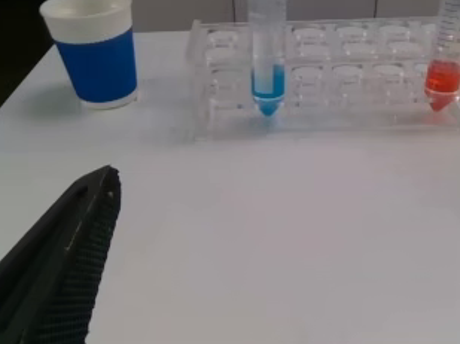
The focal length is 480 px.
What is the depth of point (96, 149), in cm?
41.0
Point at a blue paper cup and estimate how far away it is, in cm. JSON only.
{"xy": [98, 33], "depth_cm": 40.7}
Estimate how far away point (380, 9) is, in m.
1.343
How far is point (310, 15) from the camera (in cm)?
137.1
